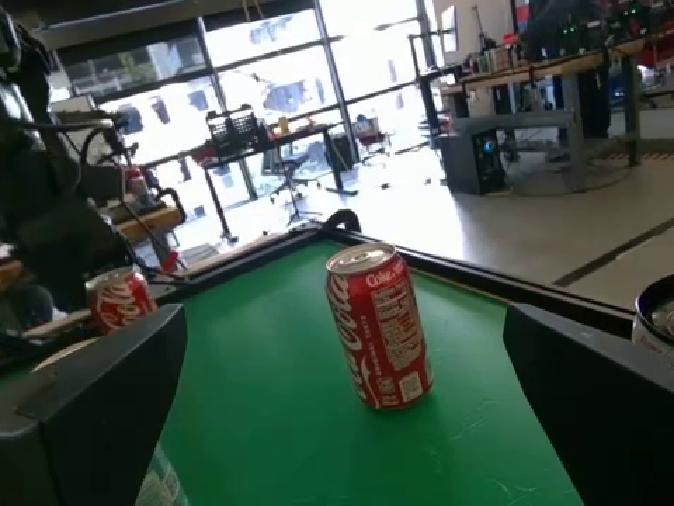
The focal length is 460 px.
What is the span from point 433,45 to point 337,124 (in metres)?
1.225

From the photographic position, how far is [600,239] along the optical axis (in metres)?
2.301

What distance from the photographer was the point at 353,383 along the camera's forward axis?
0.367m

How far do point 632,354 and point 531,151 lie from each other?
12.941ft

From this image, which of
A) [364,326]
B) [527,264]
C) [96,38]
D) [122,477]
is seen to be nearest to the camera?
[122,477]

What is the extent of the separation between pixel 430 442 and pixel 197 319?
388mm

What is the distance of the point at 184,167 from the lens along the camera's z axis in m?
3.853

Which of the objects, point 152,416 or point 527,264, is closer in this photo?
point 152,416

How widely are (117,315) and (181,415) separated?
109 millimetres

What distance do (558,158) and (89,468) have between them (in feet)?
12.646

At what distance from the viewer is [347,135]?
4591 mm

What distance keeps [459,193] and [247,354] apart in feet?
10.717

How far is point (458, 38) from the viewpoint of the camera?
4.252m

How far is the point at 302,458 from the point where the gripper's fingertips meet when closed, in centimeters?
25.1

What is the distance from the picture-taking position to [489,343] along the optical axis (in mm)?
393

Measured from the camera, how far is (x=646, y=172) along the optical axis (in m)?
2.971

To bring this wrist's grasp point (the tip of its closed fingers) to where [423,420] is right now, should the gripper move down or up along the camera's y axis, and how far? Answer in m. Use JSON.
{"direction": "down", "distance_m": 0.101}

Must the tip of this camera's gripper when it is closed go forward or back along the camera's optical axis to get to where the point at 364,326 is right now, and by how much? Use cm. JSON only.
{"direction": "forward", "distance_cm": 20.7}

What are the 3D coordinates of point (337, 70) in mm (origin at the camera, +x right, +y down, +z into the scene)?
(1, -1831, 4584)

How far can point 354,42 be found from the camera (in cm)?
459.3

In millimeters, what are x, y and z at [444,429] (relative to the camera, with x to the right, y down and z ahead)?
(73, 121, 315)

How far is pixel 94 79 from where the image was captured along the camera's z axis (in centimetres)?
385.4

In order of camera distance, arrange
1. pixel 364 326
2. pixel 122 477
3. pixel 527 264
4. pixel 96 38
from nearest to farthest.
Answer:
pixel 122 477 < pixel 364 326 < pixel 527 264 < pixel 96 38

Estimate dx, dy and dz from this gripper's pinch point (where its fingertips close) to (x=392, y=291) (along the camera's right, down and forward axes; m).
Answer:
(0.031, 0.007, 0.201)

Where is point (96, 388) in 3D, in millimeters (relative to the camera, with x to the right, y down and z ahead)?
(-33, 19, 61)

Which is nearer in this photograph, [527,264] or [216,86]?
[527,264]

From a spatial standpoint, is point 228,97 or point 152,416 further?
point 228,97
